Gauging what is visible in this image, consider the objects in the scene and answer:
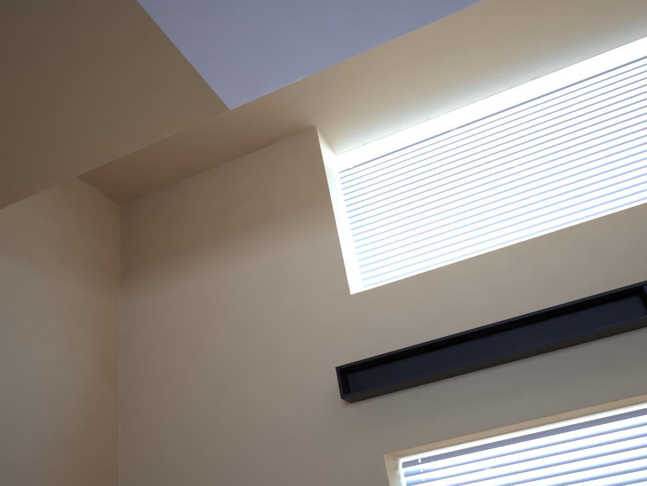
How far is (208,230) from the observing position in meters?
4.91

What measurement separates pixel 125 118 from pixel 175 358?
225 centimetres

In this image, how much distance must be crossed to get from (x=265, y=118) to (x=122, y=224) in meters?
1.78

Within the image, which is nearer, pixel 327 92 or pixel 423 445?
pixel 423 445

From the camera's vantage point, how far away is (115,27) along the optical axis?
2.41 meters

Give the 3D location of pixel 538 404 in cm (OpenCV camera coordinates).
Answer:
(131, 89, 340)

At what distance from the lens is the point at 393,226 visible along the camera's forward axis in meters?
4.64

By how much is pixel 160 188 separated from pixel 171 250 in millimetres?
694

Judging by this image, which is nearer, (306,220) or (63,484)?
(63,484)

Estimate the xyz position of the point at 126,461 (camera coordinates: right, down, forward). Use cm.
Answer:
(-153, 157, 433)

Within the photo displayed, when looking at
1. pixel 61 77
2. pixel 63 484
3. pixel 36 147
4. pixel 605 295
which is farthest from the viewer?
pixel 63 484

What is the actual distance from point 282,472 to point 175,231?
7.67 feet

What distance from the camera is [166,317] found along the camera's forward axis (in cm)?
471

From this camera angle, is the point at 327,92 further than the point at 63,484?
Yes

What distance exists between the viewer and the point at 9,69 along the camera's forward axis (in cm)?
251

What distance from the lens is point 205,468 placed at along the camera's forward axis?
406 centimetres

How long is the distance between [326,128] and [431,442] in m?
2.76

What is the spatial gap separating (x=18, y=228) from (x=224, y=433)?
2.14 metres

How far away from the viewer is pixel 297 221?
459 centimetres

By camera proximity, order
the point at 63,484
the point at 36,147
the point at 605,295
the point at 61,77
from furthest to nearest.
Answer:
1. the point at 63,484
2. the point at 605,295
3. the point at 36,147
4. the point at 61,77

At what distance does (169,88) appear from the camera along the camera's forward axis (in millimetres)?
2763

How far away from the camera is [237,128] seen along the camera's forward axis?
4.74 meters

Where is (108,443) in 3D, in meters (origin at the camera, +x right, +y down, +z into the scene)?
(-1.65, 1.42, 4.31)
